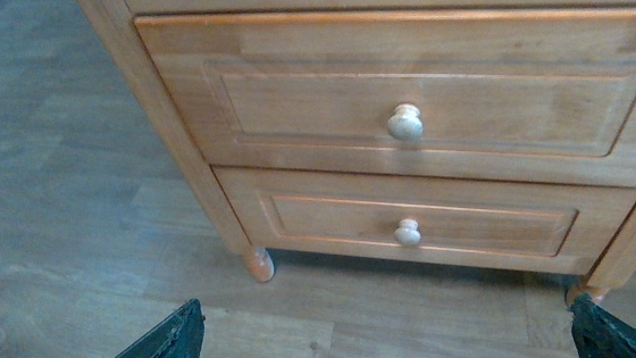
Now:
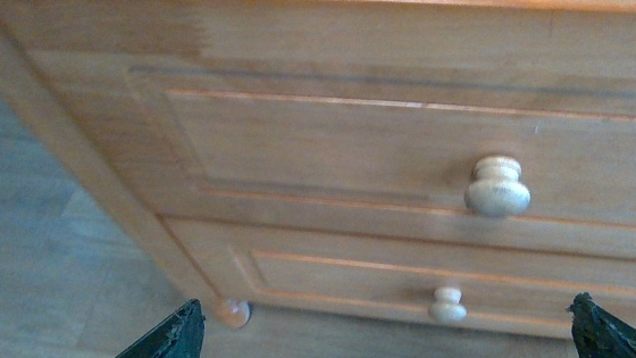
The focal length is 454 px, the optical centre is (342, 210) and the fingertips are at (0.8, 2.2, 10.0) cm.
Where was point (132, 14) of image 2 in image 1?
[208, 32]
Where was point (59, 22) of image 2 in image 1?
[171, 38]
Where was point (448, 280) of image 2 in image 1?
[405, 211]
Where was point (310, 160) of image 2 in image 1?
[302, 115]
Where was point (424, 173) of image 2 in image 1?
[367, 119]
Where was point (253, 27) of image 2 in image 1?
[267, 36]
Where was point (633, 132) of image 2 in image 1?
[470, 84]
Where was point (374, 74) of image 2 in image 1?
[329, 58]
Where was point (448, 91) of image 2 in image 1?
[368, 66]
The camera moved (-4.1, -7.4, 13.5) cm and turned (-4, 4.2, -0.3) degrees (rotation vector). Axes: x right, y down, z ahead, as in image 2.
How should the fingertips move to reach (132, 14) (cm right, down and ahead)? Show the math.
Match in image 1: (208, 32)
Lens distortion: small
Without the rotation = (208, 32) rotated by (4, -4.2, 0.3) degrees = (167, -12)
Parallax in x = 167 - 132 = 35 px
Pixels from centre = 167 - 342 = -175 px
Depth = (focal length * move right - pixels from centre * move ahead) / parallax = (454 * (-4.1) - (-175) * 13.5) / 35 = (-1861.4 - (-2362.5)) / 35 = 501.1 / 35 = 14.3 cm
Right of the camera ≈ -6.7 cm
Down from the camera ≈ -6.3 cm
From the fingertips = (right, down, depth) - fingertips = (-6.7, -6.3, 14.3) - (0.8, 2.2, 10.0) = (-7.5, -8.5, 4.3) cm
Between the fingers? no
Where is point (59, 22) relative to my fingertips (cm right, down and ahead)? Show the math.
Match in image 1: (171, 38)
Lens distortion: small
Without the rotation = (171, 38) rotated by (4, -4.2, 0.3) degrees = (127, -7)
Parallax in x = 127 - 59 = 68 px
Pixels from centre = 127 - 342 = -215 px
Depth = (focal length * move right - pixels from centre * move ahead) / parallax = (454 * (-4.1) - (-215) * 13.5) / 68 = (-1861.4 - (-2902.5)) / 68 = 1041.1 / 68 = 15.3 cm
Right of the camera ≈ -9.7 cm
Down from the camera ≈ -6.4 cm
From the fingertips = (right, down, depth) - fingertips = (-9.7, -6.4, 15.3) - (0.8, 2.2, 10.0) = (-10.5, -8.6, 5.3) cm
Between the fingers? no
